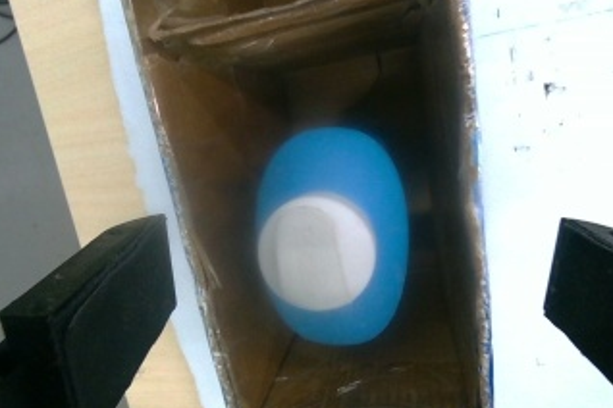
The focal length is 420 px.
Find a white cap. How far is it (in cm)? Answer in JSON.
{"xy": [317, 241], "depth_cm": 10.7}
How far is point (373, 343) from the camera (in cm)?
21.7
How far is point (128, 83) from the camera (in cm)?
32.4
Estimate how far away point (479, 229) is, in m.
0.130
